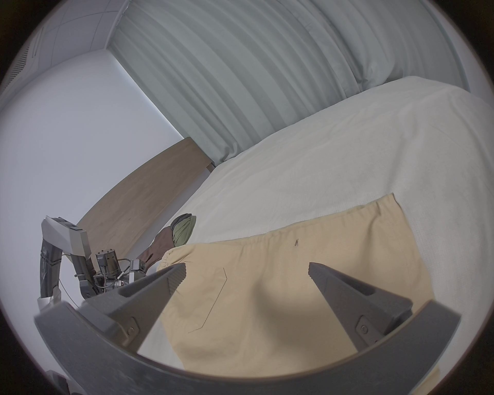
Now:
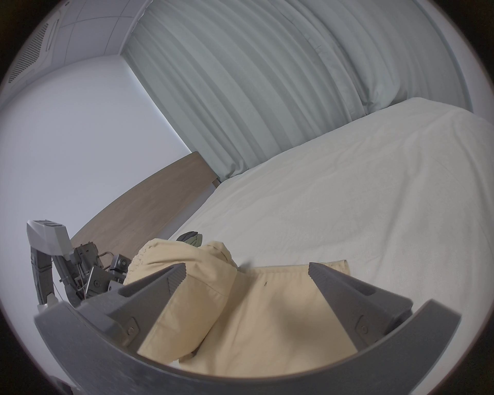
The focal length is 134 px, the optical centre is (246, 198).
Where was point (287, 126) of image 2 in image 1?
[279, 105]
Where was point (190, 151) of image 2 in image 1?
[182, 137]
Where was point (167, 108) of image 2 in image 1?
[156, 96]
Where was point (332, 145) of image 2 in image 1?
[325, 120]
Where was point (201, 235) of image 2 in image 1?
[194, 217]
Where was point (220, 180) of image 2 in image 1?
[214, 165]
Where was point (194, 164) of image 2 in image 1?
[187, 150]
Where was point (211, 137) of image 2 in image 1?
[202, 121]
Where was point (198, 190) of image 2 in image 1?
[192, 175]
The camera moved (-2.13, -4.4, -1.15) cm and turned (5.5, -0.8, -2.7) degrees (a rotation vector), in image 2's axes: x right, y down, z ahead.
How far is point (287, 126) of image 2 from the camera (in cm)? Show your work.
Same point in image 1: (279, 105)
Lens distortion: too large to triangulate
Depth ≈ 94.3 cm
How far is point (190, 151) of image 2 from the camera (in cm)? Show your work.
Same point in image 1: (182, 137)
Lens distortion: too large to triangulate
Depth ≈ 139.1 cm
